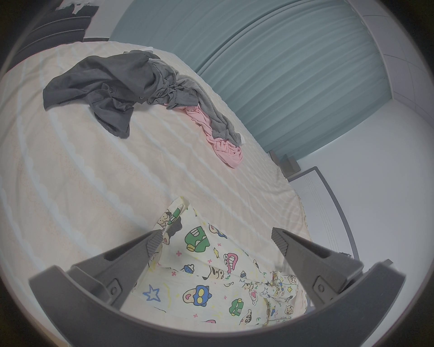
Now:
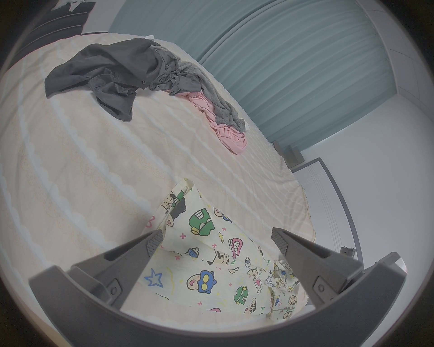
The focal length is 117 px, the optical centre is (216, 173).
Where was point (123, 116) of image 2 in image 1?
[120, 133]
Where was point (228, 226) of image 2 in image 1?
[223, 242]
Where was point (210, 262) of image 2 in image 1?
[205, 278]
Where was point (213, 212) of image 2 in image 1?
[208, 229]
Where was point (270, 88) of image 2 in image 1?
[267, 99]
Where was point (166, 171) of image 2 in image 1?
[162, 188]
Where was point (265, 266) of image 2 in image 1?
[261, 278]
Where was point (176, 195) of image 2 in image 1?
[172, 213]
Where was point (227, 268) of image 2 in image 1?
[223, 283]
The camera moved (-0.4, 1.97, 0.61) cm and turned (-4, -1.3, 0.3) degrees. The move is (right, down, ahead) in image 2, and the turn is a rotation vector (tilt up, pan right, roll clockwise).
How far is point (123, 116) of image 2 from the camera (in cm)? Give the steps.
Match in image 1: (120, 133)
Lens distortion: too large to triangulate
Estimated depth: about 17.2 cm
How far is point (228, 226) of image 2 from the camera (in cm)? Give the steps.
Match in image 1: (223, 242)
Lens distortion: too large to triangulate
Estimated depth: about 23.3 cm
